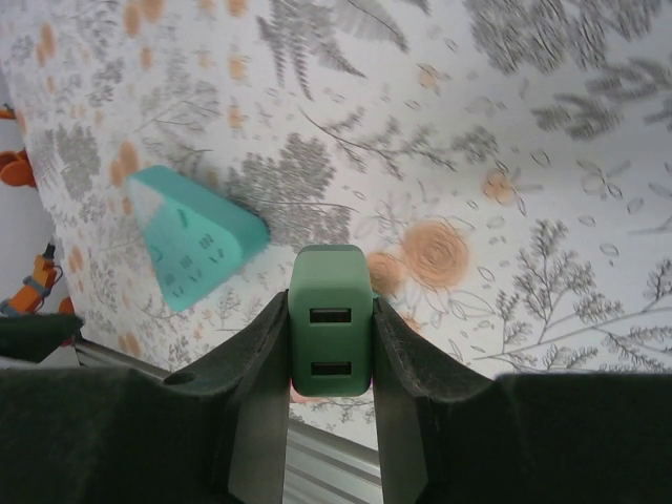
(1) Depth to the surface at (326, 411), please. I need it in m.
Solution: 0.330
(2) What's farther from the viewpoint: the surface at (347, 160) or the surface at (442, 177)?
Solution: surface at (347, 160)
(3) Looking at this photo, is the surface at (568, 167) or the surface at (285, 271) farther from where the picture was taken?
Solution: surface at (285, 271)
